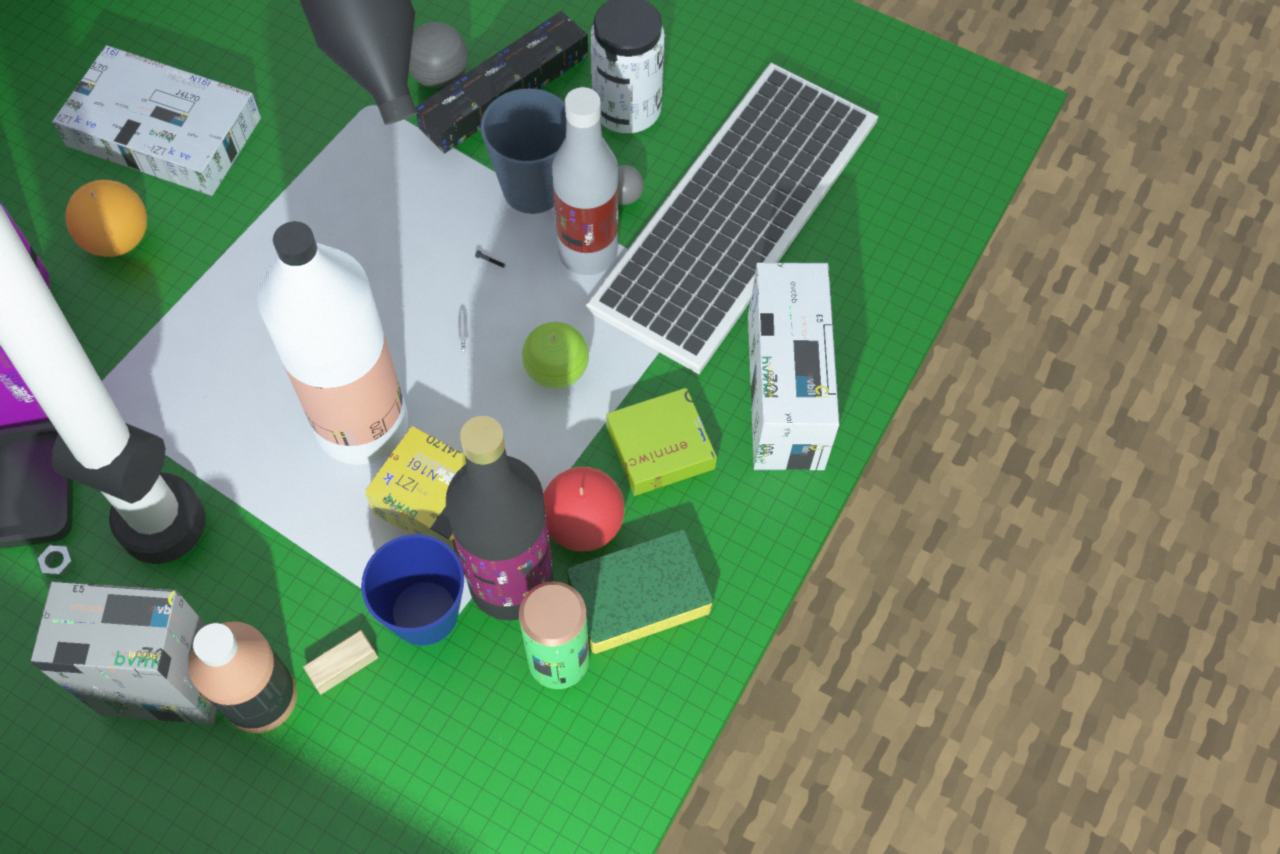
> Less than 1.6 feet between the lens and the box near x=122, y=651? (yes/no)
No.
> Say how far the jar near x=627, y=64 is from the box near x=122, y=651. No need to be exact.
~2 feet.
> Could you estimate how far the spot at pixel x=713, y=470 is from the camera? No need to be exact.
~4 feet.
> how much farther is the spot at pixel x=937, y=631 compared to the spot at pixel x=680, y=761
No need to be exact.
~3 feet.
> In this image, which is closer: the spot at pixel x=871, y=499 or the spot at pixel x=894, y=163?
The spot at pixel x=894, y=163.
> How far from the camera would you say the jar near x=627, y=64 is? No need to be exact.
~5 feet.
